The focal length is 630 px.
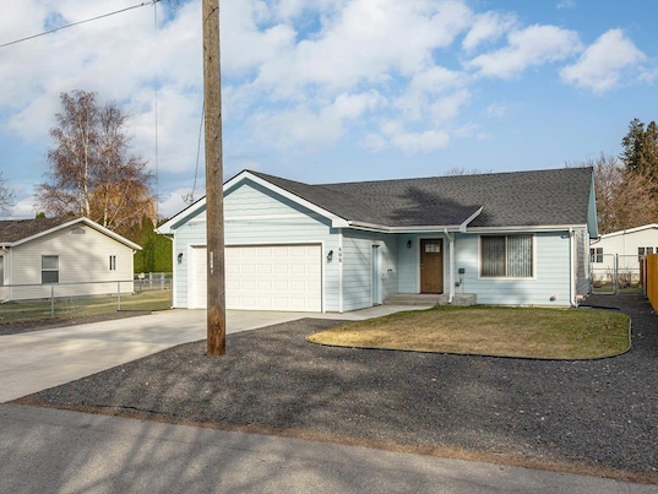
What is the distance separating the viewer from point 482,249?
2002 cm

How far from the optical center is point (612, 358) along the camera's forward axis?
993 cm

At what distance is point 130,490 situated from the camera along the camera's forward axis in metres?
4.78

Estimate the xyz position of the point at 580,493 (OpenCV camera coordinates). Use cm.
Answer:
(182, 178, 461)

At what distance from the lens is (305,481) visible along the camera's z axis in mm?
4930

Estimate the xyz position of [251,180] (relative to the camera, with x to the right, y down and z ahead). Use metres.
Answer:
(-2.33, -1.99, 18.91)

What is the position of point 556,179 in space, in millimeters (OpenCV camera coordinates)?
(8161, -2416, 22679)

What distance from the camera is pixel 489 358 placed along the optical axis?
397 inches

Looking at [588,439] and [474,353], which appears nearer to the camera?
[588,439]

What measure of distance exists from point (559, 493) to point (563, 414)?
2306 mm

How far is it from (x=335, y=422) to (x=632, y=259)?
3729 centimetres

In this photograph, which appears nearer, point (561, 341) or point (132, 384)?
point (132, 384)

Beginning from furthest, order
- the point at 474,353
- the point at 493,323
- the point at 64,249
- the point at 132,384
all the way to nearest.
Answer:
the point at 64,249 → the point at 493,323 → the point at 474,353 → the point at 132,384

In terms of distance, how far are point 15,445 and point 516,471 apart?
181 inches

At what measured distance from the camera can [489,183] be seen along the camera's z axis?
2363 cm

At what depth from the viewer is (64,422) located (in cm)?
684

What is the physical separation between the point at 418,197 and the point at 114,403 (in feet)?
56.8

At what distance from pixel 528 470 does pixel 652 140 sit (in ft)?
209

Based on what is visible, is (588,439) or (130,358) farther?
(130,358)

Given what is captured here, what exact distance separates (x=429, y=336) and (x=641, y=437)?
656 centimetres

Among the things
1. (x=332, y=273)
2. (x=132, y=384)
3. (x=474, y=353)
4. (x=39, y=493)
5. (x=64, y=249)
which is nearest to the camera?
(x=39, y=493)

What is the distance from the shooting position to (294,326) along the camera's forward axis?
47.8 feet

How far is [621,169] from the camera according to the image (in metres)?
52.4
